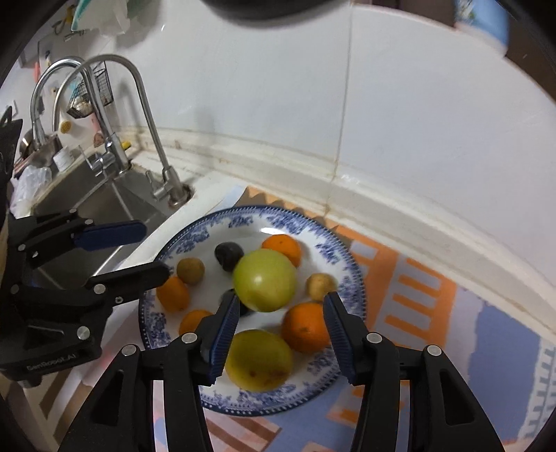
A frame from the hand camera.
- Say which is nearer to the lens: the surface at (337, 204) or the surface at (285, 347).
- The surface at (285, 347)
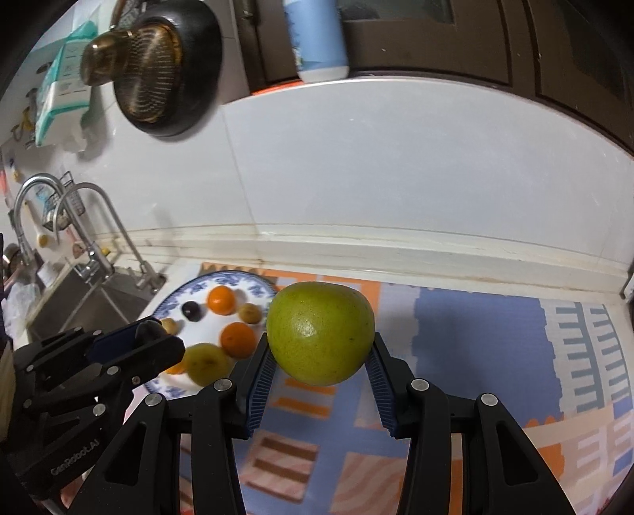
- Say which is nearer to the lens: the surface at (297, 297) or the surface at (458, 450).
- The surface at (297, 297)
